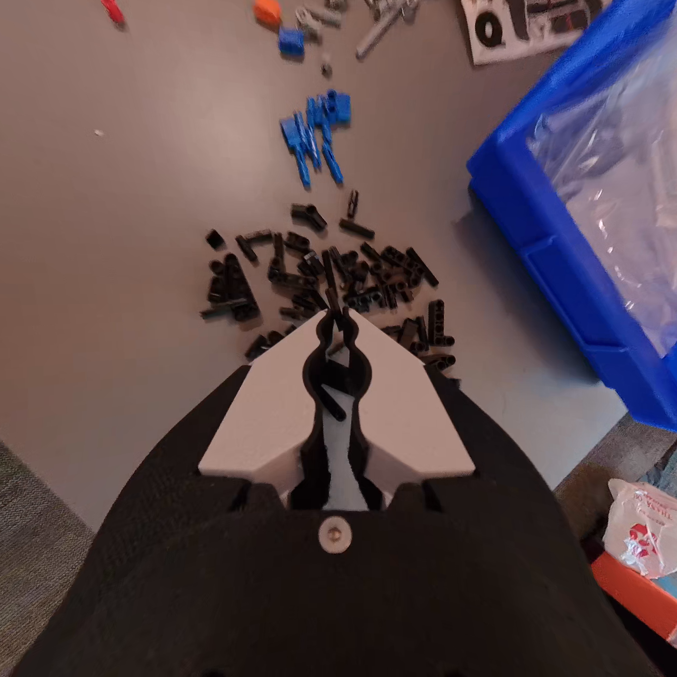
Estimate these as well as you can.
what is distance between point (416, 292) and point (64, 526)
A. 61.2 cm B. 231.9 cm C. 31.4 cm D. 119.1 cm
D
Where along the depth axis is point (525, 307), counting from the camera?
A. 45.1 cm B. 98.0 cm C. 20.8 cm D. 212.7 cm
C
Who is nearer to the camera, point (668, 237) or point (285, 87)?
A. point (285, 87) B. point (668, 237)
B
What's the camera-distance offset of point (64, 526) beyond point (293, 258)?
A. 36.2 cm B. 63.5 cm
B
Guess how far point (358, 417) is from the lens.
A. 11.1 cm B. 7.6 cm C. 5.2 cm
B
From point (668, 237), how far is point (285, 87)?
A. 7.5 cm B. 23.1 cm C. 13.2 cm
B
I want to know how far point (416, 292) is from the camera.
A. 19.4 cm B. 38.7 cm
A
